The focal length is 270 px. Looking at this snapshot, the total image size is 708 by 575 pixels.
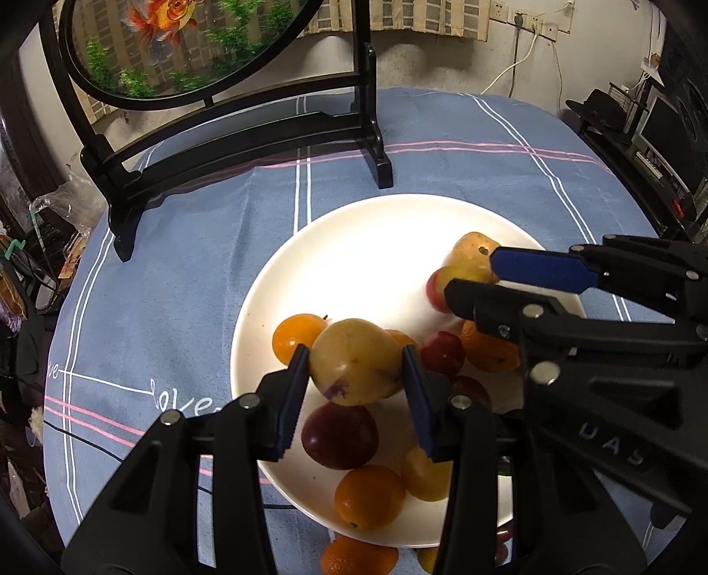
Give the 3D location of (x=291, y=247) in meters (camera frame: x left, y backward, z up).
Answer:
(0.046, -0.198, 0.025)

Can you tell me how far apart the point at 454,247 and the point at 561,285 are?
10.4 cm

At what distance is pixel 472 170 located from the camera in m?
0.275

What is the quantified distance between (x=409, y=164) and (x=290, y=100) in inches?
10.98

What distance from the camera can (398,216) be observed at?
0.219 meters

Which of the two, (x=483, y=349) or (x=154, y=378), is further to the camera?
(x=154, y=378)

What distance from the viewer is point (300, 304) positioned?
19.5 cm

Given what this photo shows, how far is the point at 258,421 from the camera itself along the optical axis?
0.070 metres

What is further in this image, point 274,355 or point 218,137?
point 218,137

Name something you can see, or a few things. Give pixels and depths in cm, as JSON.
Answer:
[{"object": "pale yellow fruit", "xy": [354, 367], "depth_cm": 10.1}, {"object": "blue checked cloth", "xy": [177, 266], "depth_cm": 23.2}, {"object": "white plate", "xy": [354, 230], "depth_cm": 21.5}, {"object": "dark purple fruit", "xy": [340, 436], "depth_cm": 12.1}]

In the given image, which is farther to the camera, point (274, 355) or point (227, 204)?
point (227, 204)

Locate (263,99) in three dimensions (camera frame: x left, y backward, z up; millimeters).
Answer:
(94, -227, 189)

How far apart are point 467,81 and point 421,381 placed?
3.529 feet

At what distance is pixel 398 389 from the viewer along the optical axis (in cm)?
11.0

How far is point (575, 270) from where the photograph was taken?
8.9 cm

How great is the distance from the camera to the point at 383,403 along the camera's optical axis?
0.162 m

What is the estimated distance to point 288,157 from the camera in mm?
316

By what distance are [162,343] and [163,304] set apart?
4.0 cm
